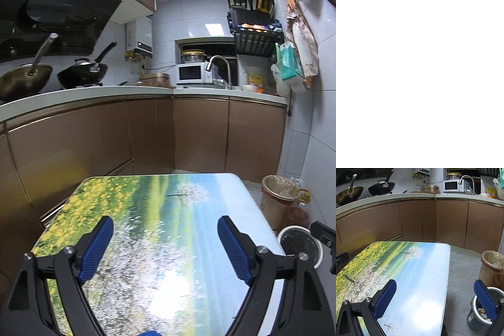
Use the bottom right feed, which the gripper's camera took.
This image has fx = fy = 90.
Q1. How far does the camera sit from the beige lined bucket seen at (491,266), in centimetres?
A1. The camera is 54.5 cm from the beige lined bucket seen at (491,266).

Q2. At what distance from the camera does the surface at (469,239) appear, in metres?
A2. Estimated at 1.038 m.

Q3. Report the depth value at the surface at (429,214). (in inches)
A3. 43.5 in from the camera.

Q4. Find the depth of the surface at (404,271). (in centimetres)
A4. About 35.8 cm.

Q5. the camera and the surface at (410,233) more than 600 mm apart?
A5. yes

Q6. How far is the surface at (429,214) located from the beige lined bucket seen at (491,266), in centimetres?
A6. It comes to 91.6 cm.

